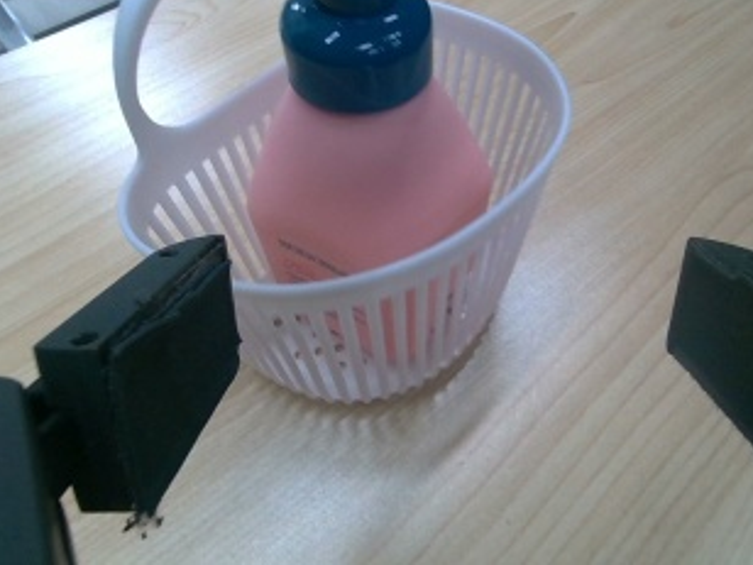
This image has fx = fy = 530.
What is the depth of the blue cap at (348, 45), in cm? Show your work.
Real size ≈ 3.5 cm
Endpoints: (284, 45), (431, 45)
Size in the image = 431 - 284 = 147 px
Distance = focal length × real size / size in the image = 530 × 3.5 / 147 = 12.6 cm
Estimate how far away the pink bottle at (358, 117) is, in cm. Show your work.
Real size ≈ 5.6 cm
Endpoints: (263, 154), (441, 86)
Size in the image = √((441 - 263)² + (154 - 86)²) = 191 px
Distance = focal length × real size / size in the image = 530 × 5.6 / 191 = 15.5 cm
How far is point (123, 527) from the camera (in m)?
0.185
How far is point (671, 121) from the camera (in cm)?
30.2
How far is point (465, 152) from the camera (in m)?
0.162
